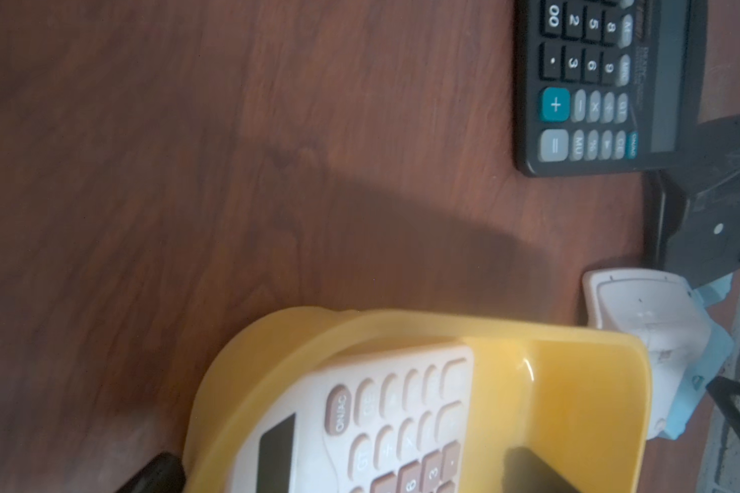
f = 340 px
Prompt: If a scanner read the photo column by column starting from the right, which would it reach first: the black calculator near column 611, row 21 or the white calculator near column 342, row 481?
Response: the black calculator

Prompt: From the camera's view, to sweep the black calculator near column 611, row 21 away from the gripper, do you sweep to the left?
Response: no

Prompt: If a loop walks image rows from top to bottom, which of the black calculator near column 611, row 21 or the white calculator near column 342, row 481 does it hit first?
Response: the black calculator

